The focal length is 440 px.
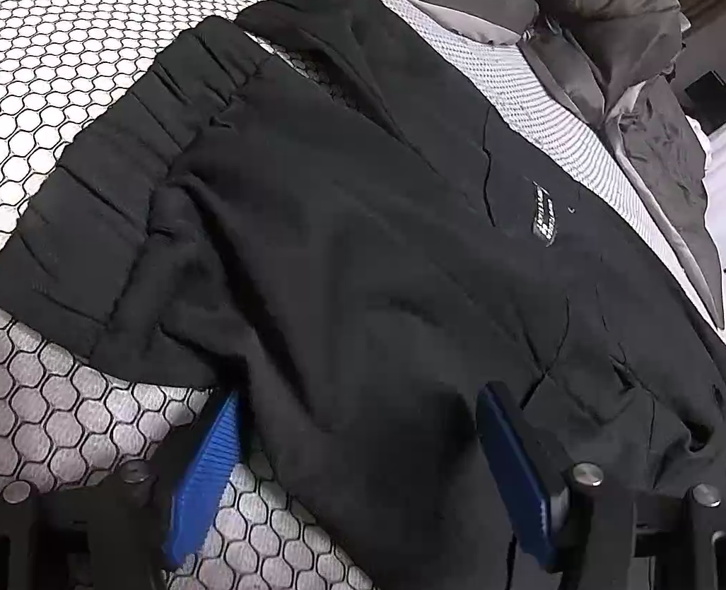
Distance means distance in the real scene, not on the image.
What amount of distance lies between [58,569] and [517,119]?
484 millimetres

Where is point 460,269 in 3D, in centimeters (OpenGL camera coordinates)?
(4.6, 1.2, -20.1)

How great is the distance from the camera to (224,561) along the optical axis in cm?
11.3

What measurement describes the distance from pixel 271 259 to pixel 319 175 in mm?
48

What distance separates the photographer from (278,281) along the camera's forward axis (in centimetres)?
14.2

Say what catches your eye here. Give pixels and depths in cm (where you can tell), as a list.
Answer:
- pants (377, 225): 17.9 cm
- small white logo (543, 218)

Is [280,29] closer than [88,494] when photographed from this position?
No

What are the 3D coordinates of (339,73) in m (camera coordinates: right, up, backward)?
(-0.013, 0.120, -0.215)

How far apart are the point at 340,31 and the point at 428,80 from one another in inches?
2.81

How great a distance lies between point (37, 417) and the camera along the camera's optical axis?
98mm

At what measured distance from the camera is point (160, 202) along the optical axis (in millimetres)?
142

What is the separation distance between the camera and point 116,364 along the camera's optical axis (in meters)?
0.117

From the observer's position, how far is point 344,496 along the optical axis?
135mm

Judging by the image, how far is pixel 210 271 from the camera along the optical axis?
143mm

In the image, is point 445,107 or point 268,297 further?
point 445,107

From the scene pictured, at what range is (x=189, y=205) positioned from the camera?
14.6 cm

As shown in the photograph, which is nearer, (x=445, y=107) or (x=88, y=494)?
(x=88, y=494)

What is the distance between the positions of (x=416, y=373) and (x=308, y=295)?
0.169ft
